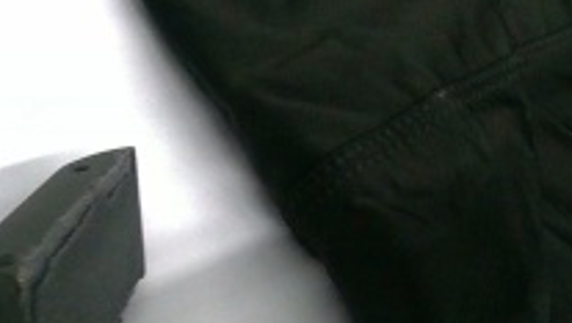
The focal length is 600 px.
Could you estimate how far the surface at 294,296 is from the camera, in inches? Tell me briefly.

The z-distance from the camera to the surface at 294,296 is 4.5 in.

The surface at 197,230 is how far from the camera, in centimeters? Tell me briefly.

The surface at 197,230 is at a depth of 11.3 cm.

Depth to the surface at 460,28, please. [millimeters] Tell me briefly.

The surface at 460,28 sits 138 mm from the camera.

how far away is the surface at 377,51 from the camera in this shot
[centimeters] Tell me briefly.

The surface at 377,51 sits 11.7 cm from the camera.

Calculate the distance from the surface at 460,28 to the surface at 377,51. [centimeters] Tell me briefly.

The straight-line distance between the surface at 460,28 and the surface at 377,51 is 3.2 cm.

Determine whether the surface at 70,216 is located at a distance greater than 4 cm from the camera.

yes

